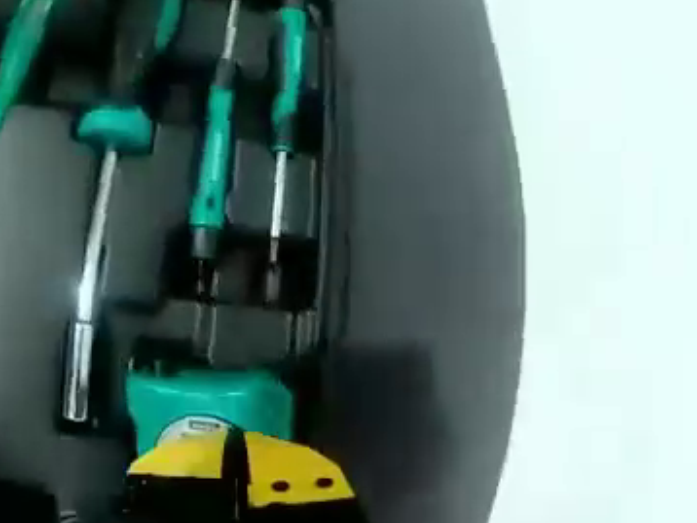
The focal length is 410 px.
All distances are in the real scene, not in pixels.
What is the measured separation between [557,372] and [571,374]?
0.041ft

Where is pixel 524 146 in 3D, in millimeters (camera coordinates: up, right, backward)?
(93, 154, -319)

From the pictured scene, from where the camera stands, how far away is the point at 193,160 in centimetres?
14.2

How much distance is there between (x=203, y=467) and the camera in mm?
82

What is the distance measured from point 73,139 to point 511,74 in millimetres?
354

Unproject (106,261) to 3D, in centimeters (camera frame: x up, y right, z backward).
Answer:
(0.0, -8.1, -12.1)

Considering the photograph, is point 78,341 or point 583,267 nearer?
point 78,341

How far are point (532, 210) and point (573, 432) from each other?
0.552ft

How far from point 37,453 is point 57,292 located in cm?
5.9

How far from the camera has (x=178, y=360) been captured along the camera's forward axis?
131 mm

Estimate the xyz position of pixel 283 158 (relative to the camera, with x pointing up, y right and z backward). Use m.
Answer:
(0.042, -0.026, -0.161)

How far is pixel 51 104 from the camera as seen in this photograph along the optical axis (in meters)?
0.113

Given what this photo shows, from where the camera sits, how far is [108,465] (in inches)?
4.38

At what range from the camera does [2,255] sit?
0.329 ft

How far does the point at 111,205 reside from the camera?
0.124m

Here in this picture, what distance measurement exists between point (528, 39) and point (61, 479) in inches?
17.40

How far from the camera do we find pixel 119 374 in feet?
0.391

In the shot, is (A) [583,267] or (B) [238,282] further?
(A) [583,267]

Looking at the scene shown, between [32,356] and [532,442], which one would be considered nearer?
[32,356]

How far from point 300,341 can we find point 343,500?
8.1 centimetres

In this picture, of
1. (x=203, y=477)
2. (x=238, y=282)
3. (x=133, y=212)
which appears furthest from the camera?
(x=238, y=282)

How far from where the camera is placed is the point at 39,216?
4.29 inches

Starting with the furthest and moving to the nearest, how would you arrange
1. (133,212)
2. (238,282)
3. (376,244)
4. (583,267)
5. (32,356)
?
(583,267) → (376,244) → (238,282) → (133,212) → (32,356)
